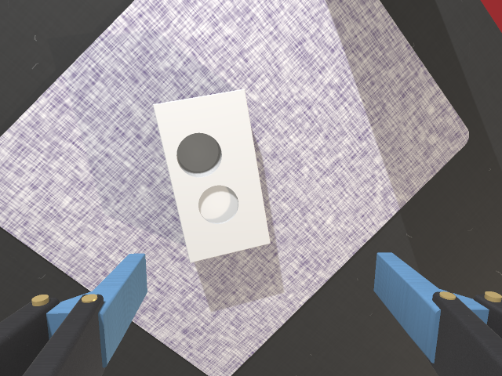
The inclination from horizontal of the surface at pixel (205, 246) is 0°.
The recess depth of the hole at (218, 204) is 3mm.
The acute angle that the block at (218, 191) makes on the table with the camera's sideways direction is 80°.
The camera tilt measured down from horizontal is 73°.
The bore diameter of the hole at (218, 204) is 34mm.
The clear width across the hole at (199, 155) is 36mm.
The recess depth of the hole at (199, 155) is 28mm.
